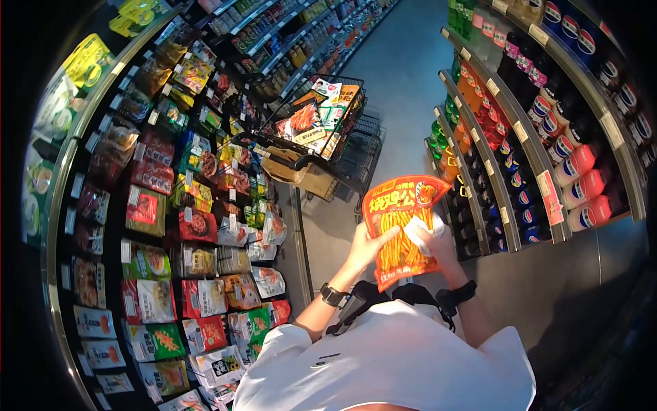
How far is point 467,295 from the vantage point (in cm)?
38.0

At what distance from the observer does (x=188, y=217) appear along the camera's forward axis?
2.425 feet

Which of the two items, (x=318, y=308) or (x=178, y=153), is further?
(x=178, y=153)

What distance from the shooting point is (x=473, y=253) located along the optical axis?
3.455 ft

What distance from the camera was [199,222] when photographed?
0.863 m

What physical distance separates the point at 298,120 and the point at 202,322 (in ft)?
3.659

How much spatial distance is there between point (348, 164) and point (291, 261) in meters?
0.826

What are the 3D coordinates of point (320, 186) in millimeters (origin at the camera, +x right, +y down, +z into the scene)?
(-116, -120, 1054)

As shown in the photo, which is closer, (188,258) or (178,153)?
(188,258)

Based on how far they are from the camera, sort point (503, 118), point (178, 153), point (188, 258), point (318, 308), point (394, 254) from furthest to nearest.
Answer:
1. point (178, 153)
2. point (188, 258)
3. point (503, 118)
4. point (394, 254)
5. point (318, 308)

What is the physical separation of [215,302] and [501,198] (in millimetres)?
1325

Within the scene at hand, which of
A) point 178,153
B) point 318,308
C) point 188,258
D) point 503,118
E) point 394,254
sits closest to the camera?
point 318,308

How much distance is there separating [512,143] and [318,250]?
1.557 metres

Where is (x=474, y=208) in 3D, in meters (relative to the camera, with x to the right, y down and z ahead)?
(0.708, -0.008, 0.974)

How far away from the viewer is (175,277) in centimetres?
77.6

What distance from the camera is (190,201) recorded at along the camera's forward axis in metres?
0.892

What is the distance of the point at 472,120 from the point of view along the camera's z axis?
0.758 m

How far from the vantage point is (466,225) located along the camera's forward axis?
110.2cm

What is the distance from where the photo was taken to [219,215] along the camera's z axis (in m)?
1.115

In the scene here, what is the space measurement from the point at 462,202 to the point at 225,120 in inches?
71.14

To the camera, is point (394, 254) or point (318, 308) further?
point (394, 254)

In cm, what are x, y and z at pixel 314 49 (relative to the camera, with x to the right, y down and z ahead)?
(-28.4, -160.9, 163.7)

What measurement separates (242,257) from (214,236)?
26.9 cm
